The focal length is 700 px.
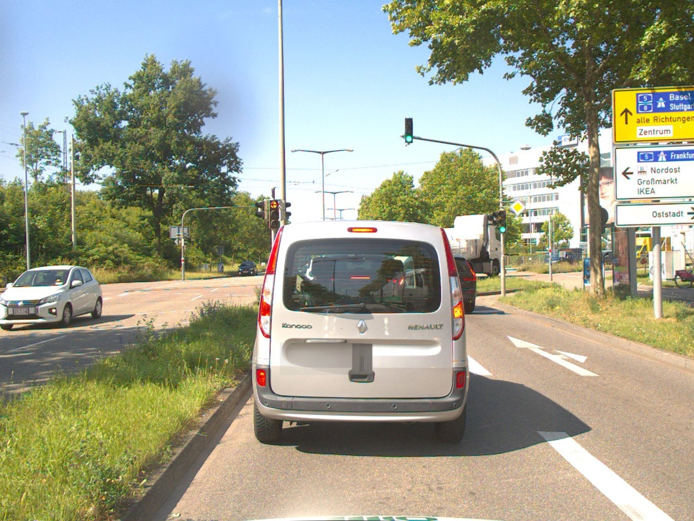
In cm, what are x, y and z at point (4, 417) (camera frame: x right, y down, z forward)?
(-274, 120, 560)

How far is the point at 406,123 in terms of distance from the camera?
2380cm

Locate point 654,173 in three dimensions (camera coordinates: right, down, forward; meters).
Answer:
(6.79, -1.83, 15.47)

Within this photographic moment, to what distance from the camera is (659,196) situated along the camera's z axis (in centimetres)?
1546

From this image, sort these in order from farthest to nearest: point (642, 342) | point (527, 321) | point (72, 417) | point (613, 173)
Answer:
point (527, 321) → point (613, 173) → point (642, 342) → point (72, 417)

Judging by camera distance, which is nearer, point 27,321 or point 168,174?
point 27,321

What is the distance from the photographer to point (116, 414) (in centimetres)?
549

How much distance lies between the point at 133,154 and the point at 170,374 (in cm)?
6405

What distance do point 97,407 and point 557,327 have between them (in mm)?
12187

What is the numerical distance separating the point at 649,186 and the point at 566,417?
10303 millimetres

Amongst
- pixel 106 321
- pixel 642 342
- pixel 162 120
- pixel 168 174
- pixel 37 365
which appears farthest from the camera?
pixel 162 120

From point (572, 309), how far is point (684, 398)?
1007 centimetres

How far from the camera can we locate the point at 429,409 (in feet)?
17.2

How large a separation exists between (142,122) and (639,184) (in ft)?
208

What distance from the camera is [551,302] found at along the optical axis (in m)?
18.5

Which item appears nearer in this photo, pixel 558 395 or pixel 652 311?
pixel 558 395

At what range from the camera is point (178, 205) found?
67649 millimetres

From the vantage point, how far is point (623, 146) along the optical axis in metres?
15.5

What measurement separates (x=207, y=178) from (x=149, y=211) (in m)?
7.46

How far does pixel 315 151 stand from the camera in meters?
59.8

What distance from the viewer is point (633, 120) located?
1551cm

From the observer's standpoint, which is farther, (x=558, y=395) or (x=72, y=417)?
(x=558, y=395)

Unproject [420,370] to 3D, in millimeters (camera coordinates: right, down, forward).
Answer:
(559, 799, 5344)
